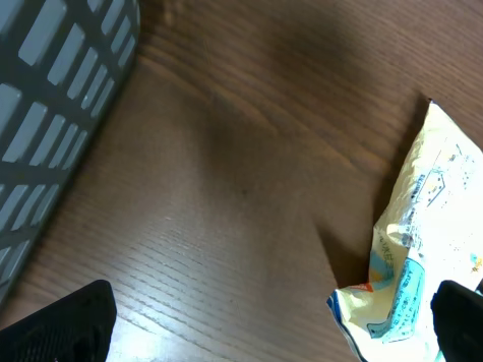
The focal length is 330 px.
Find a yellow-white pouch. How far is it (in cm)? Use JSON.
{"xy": [457, 208], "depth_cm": 24.9}
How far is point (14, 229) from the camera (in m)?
0.17
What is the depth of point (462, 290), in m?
0.09
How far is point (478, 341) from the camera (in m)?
0.07
